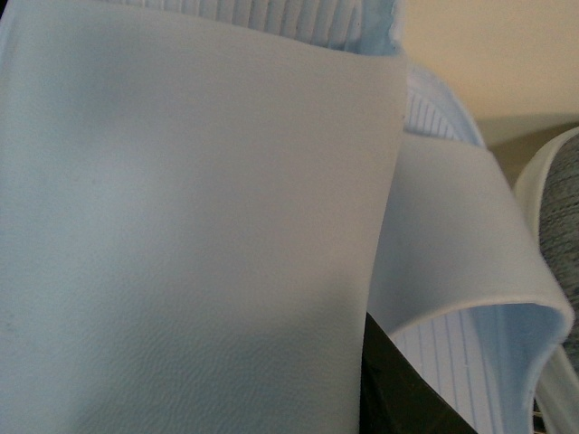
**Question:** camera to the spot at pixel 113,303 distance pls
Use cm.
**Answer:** Maybe 6.0 cm.

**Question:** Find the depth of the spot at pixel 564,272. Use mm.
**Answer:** Around 165 mm.

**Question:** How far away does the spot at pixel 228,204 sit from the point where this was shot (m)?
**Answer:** Somewhere near 0.064 m.

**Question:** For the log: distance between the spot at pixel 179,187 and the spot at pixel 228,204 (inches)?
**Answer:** Roughly 0.4 in.

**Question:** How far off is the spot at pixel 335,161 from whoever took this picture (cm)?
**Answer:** Roughly 6.9 cm from the viewpoint.

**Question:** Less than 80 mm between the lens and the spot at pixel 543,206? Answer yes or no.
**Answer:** no

